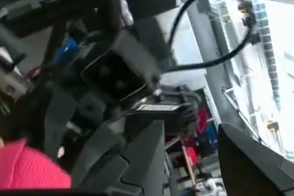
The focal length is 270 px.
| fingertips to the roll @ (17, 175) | 77 millimeters |
